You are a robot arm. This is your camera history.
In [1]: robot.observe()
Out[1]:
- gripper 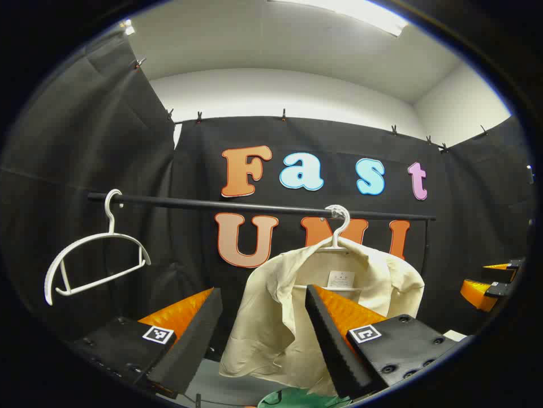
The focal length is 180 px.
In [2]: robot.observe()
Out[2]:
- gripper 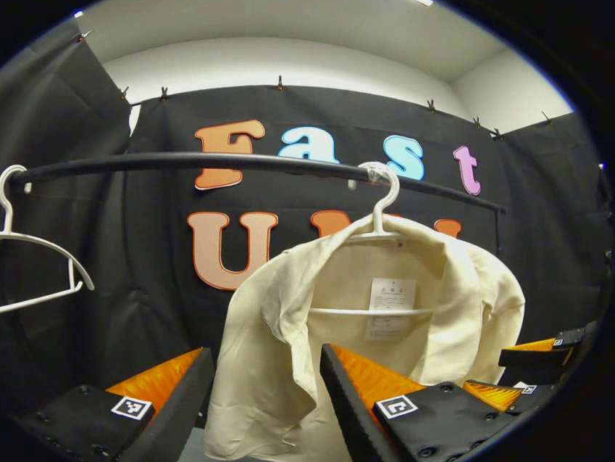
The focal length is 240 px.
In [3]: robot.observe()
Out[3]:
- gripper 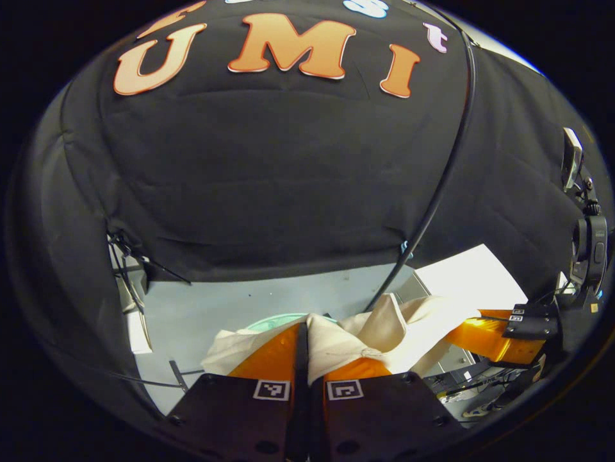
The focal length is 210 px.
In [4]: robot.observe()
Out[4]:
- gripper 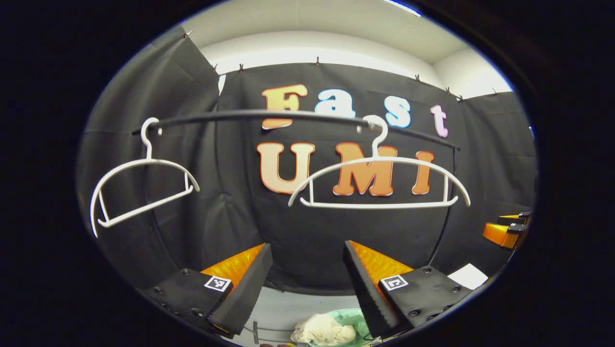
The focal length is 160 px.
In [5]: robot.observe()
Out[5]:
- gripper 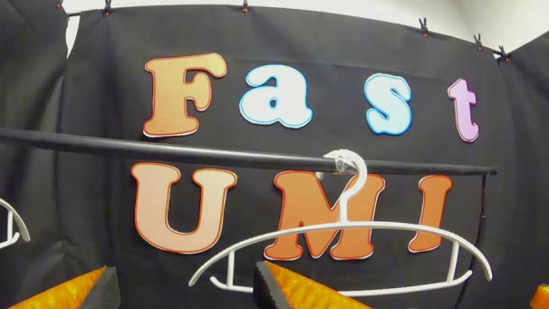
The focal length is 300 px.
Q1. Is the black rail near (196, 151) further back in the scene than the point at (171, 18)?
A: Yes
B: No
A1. B

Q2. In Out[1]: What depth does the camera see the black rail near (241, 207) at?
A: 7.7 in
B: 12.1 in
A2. B

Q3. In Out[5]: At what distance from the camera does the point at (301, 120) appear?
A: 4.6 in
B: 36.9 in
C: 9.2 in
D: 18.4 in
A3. B

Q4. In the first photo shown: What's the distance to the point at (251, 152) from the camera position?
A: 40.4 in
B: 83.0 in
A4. A

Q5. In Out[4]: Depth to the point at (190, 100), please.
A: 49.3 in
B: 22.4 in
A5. B

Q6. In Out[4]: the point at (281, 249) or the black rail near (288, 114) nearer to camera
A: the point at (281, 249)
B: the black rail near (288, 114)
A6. B

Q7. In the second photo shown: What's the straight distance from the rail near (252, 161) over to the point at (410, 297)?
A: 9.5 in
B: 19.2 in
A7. A

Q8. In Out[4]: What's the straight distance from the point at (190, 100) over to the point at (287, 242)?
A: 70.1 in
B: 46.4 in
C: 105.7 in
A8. B

